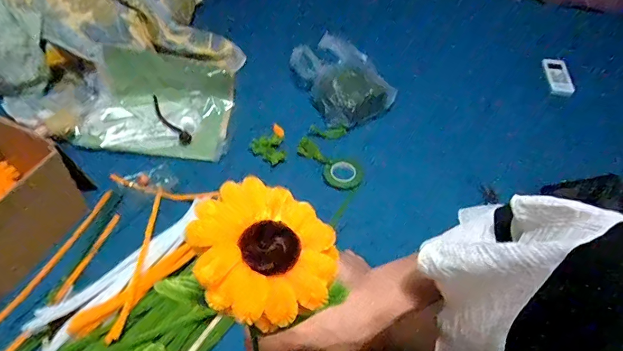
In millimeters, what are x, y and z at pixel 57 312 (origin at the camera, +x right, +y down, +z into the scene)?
(-339, 183, 513)

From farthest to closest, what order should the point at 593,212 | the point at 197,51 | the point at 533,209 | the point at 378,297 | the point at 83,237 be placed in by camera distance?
the point at 197,51 → the point at 83,237 → the point at 378,297 → the point at 533,209 → the point at 593,212

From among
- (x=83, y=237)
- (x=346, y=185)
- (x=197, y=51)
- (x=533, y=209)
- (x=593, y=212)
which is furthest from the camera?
(x=197, y=51)

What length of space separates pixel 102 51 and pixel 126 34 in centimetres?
9.3

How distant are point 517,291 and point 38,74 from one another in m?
0.895

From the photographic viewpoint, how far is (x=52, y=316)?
509mm

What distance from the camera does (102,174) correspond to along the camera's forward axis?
0.696 meters

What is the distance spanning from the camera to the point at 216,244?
16.2 centimetres

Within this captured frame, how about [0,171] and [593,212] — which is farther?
[0,171]

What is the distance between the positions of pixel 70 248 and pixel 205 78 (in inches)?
15.88

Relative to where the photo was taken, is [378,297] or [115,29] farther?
[115,29]

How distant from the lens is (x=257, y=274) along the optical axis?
0.527 ft

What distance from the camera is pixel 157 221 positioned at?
2.179 ft

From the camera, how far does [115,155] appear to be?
72.8cm

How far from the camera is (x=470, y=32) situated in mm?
468

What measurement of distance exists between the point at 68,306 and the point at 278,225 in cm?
49.7

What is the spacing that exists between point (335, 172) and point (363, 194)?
69mm

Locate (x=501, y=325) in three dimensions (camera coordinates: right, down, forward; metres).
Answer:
(0.134, 0.107, 0.277)

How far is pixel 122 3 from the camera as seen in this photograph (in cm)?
81.4

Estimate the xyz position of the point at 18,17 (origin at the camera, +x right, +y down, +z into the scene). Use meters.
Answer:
(-0.570, -0.307, 0.739)

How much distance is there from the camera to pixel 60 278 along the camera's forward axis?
0.582m

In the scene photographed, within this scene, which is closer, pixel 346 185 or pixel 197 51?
pixel 346 185

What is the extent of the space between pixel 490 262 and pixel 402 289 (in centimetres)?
9.5
